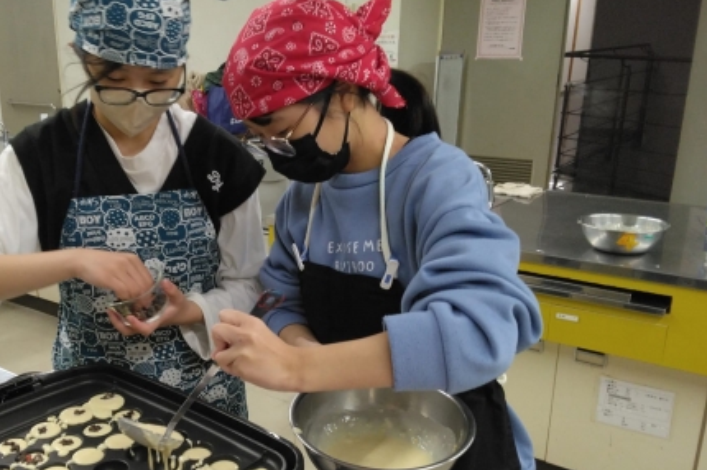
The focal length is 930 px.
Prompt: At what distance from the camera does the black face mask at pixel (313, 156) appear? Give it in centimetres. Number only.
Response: 132

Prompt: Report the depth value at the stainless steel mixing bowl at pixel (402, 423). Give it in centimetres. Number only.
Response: 138

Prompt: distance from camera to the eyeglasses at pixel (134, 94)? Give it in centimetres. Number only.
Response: 142

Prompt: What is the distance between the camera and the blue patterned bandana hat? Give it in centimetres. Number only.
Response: 135

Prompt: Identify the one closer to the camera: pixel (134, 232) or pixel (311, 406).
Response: pixel (311, 406)

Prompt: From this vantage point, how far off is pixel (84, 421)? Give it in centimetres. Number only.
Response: 137

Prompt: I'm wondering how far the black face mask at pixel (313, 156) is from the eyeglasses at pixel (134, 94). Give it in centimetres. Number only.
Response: 30

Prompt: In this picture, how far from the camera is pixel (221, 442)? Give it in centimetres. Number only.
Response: 131

